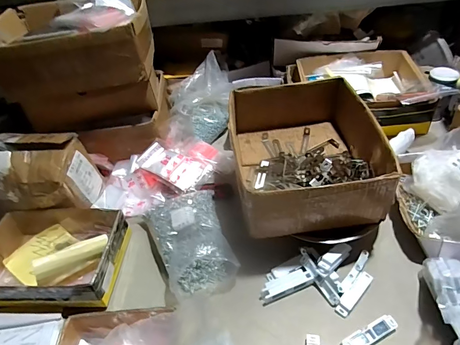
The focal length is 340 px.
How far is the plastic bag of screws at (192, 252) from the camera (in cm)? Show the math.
Opposite edges: (175, 196), (211, 294)
Real size ≈ 20.4 cm
Apparent size = √((211 − 175)² + (294 − 196)²) = 104 px
Distance = focal length × real size ÷ apparent size = 340 × 20.4 ÷ 104 = 66.7 cm
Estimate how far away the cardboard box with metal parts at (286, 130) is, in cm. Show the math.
Opposite edges: (236, 184), (398, 161)
Real size ≈ 32.2 cm
Apparent size = √((398 − 236)² + (184 − 161)²) = 164 px
Distance = focal length × real size ÷ apparent size = 340 × 32.2 ÷ 164 = 66.8 cm
